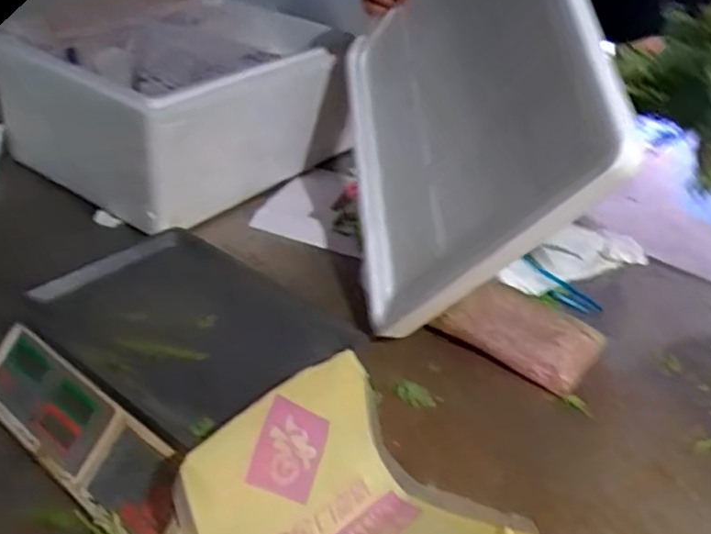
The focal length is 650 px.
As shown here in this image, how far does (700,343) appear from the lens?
102.5 cm

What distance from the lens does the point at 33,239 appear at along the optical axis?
1.119 metres

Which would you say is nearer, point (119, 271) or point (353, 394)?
point (353, 394)

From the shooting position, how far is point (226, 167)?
1.222 meters

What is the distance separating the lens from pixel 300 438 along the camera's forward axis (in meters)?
0.646

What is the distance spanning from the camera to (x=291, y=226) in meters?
1.194

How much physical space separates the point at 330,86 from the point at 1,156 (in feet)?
2.258

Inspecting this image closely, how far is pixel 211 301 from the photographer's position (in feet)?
2.577

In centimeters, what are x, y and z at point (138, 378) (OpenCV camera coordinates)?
(-22.5, 11.6, 66.3)

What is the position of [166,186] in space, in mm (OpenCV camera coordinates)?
(-355, -151, 1208)

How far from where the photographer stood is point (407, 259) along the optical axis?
110.7cm

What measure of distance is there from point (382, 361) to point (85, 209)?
2.015 feet

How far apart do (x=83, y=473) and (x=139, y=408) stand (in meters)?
0.088

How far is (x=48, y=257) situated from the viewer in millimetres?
1113

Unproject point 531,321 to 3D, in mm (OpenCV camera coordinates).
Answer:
(250, 78, 924)

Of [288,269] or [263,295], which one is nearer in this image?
[263,295]

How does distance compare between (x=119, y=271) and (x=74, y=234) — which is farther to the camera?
(x=74, y=234)

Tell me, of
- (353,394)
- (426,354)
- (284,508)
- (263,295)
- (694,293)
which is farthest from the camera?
(694,293)

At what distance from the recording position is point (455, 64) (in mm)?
959

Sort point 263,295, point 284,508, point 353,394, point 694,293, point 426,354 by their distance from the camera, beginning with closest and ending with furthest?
point 284,508 → point 353,394 → point 263,295 → point 426,354 → point 694,293

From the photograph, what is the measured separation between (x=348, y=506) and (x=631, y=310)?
658 millimetres

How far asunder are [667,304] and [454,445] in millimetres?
541
